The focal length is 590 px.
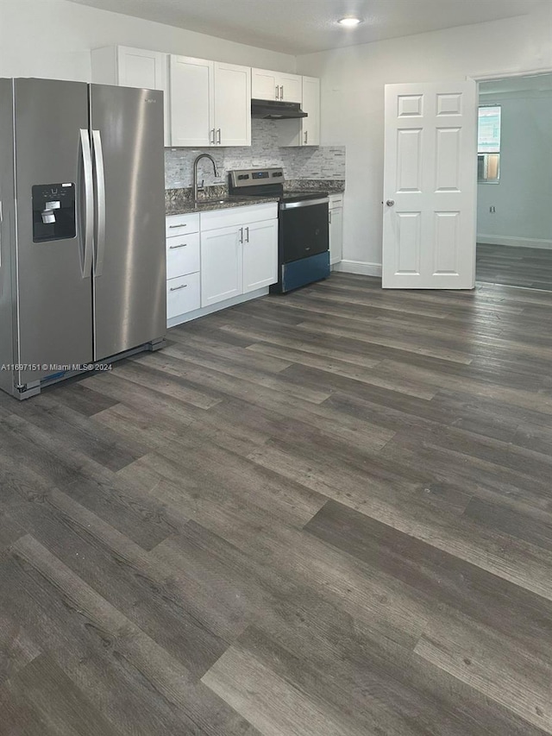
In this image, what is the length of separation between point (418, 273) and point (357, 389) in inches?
114

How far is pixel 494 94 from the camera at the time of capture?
8422 millimetres

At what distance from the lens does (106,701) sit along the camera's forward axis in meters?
1.50

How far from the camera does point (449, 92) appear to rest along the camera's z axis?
18.1 ft

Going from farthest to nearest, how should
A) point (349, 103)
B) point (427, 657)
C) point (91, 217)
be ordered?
point (349, 103) > point (91, 217) > point (427, 657)

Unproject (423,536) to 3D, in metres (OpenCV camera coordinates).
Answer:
(0.53, 0.61, 2.16)

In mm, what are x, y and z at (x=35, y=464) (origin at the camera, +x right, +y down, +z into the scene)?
(-1079, 434, 2666)

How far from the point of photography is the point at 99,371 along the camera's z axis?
12.5 ft

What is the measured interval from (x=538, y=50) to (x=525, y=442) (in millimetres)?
3947

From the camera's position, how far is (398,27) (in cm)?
535

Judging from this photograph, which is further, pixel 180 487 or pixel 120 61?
pixel 120 61

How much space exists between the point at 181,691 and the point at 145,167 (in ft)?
10.3

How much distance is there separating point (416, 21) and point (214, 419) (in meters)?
4.16

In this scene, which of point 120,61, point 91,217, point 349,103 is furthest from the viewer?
point 349,103

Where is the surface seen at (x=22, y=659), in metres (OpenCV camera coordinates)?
(-0.69, 0.79, 1.62)

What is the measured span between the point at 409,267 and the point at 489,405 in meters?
3.02

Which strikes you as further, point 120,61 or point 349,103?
point 349,103

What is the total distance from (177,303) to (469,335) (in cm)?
225

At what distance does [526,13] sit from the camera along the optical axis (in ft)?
16.4

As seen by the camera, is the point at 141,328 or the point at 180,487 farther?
the point at 141,328

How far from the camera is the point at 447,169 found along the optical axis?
5711mm

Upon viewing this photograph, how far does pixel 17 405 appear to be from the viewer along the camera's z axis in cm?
333

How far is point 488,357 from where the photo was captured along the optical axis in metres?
4.02
